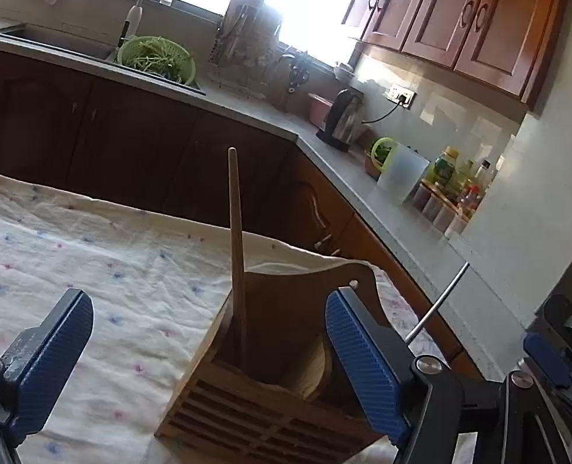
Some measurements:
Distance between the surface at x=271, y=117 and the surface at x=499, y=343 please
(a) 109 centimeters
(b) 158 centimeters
a
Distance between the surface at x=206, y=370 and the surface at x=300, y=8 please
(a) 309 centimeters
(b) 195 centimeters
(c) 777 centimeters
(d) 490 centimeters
b
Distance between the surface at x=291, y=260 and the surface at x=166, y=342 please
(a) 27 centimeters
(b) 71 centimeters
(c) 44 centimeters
a
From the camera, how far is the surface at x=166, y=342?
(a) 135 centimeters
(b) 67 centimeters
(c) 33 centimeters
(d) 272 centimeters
c
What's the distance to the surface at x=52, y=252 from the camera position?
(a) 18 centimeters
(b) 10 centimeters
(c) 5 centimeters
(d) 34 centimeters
d
